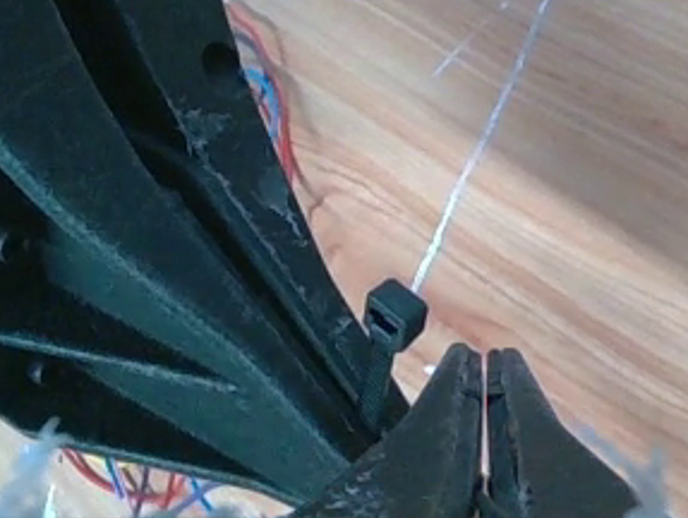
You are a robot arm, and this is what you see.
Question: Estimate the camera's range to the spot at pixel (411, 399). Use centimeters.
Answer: 26.3 cm from the camera.

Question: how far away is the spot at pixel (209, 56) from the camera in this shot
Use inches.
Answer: Estimated at 6.1 in.

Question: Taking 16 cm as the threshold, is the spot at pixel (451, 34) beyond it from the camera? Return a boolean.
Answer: True

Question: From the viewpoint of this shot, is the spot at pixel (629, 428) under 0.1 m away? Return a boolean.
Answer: False

